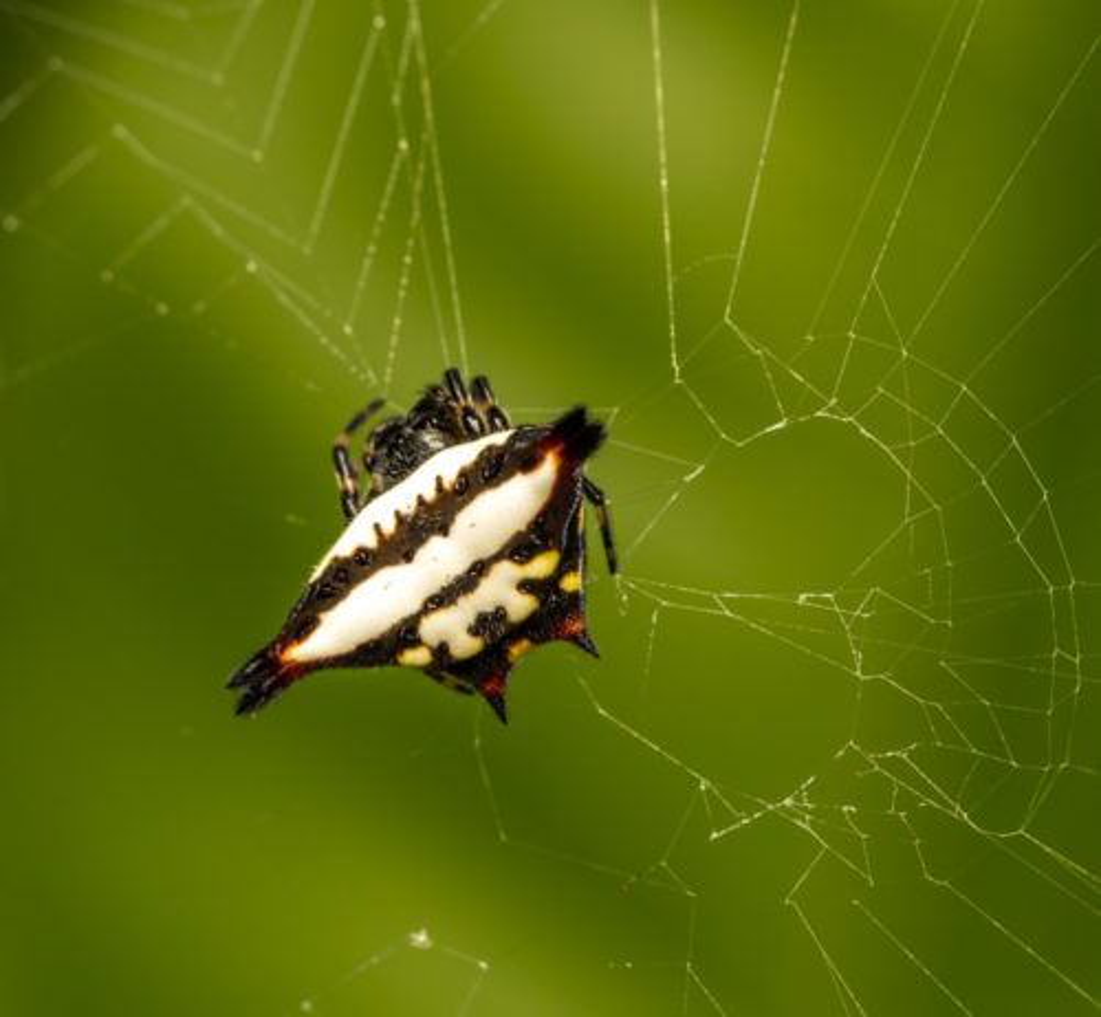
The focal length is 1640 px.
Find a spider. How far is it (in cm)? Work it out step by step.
Location: (445, 549)
Edge pixels: (238, 712), (591, 421)
Span in pixels = sqrt((591 - 238)**2 + (712 - 421)**2) = 457 px
Actual span ~ 1.2 cm
Depth = focal length * actual span / span in pixels = 1640 * 1.2 / 457 = 4.3 cm
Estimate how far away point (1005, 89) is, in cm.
4.9
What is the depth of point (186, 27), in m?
0.056
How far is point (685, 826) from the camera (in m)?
0.053
